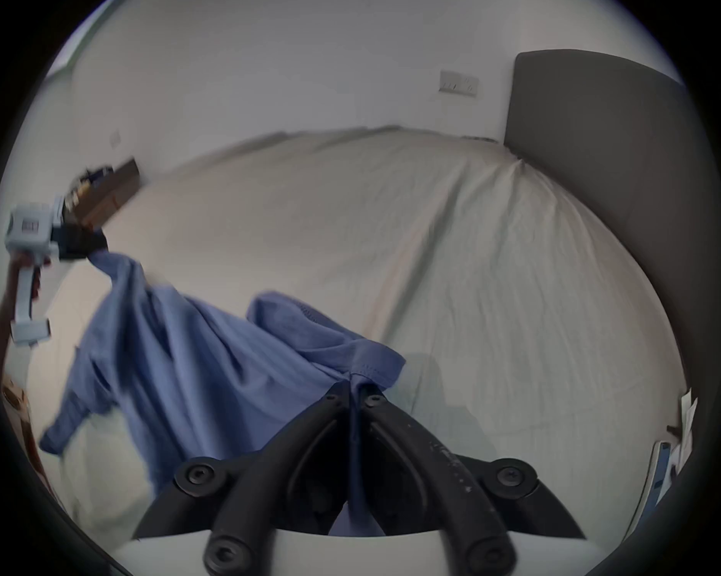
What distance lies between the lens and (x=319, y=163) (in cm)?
44.0

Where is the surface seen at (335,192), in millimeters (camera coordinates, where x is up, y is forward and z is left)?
(153, 329, 40)

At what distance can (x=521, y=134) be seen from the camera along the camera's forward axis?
1.884ft

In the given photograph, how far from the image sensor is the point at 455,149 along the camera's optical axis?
22.16 inches

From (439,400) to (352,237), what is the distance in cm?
18.9

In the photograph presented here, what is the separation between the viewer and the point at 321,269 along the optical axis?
0.215m

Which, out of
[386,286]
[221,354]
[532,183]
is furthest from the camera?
[532,183]

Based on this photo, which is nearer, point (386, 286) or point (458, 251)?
point (386, 286)

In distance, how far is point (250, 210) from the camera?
311 millimetres

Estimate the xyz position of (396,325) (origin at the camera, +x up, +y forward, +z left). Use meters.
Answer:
(-0.030, 0.172, -0.029)

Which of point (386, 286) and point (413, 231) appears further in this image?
point (413, 231)

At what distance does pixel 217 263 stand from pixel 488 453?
32.6 cm

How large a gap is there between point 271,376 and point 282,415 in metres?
0.030

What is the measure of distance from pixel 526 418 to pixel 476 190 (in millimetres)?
368

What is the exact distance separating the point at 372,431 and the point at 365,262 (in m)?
0.168

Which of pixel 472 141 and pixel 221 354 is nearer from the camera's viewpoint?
pixel 221 354

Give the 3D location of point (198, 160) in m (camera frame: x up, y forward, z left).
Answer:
(0.614, 0.739, 0.781)

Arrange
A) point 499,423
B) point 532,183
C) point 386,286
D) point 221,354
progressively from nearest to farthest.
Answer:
1. point 499,423
2. point 221,354
3. point 386,286
4. point 532,183

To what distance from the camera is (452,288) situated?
19.5 centimetres

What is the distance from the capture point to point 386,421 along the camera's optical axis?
2.77 inches

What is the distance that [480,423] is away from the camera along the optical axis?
0.385 ft

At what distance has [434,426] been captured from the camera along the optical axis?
121 millimetres

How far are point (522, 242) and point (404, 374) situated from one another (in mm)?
249
